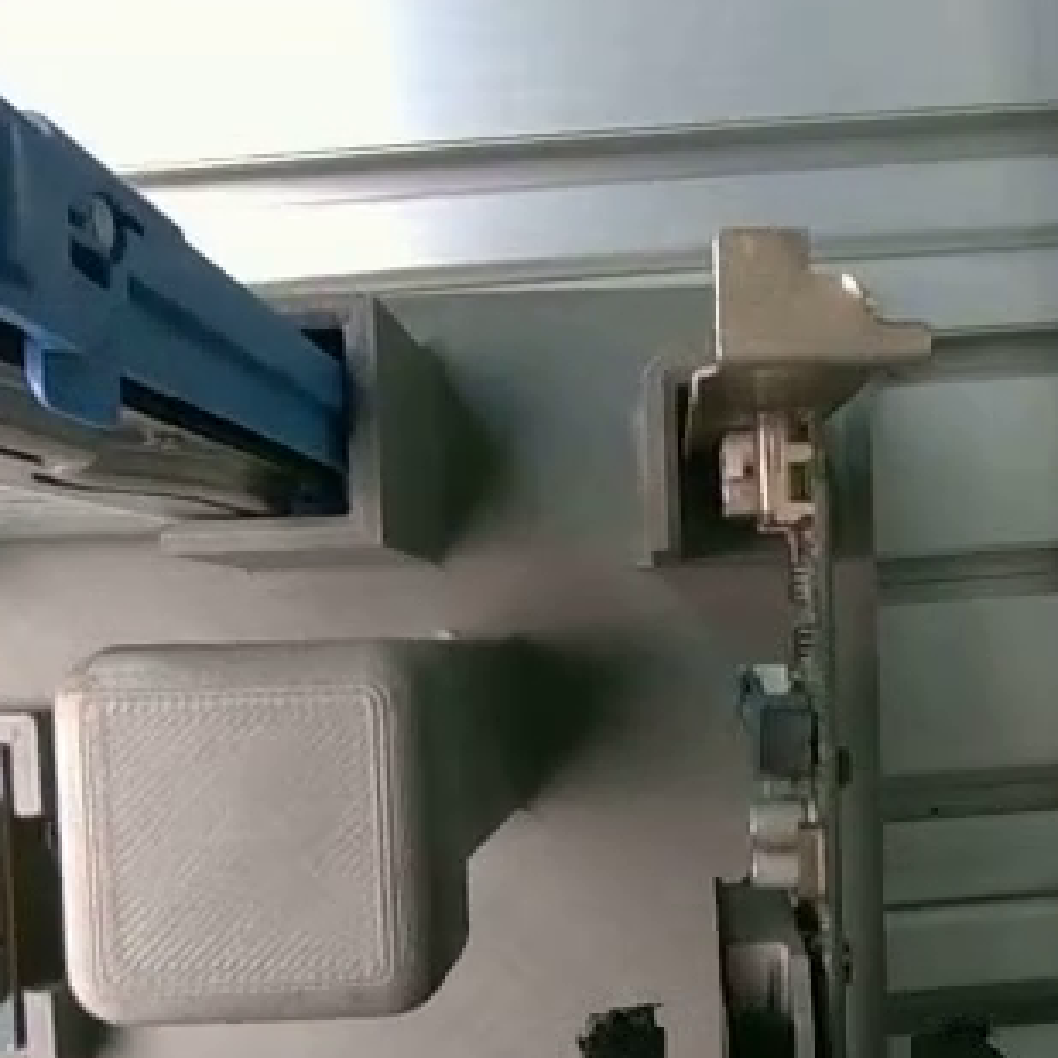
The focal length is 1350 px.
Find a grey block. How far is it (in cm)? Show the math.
Position in the image: (275, 809)
Opposite edges: (288, 643), (299, 1016)
Size in the image = sqrt((299 - 288)**2 + (1016 - 643)**2) = 373 px
Physical size ~ 2.8 cm
Distance = focal length * physical size / size in the image = 1350 * 2.8 / 373 = 10.1 cm
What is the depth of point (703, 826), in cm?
24.2
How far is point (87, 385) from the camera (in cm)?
11.6
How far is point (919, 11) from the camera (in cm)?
24.1
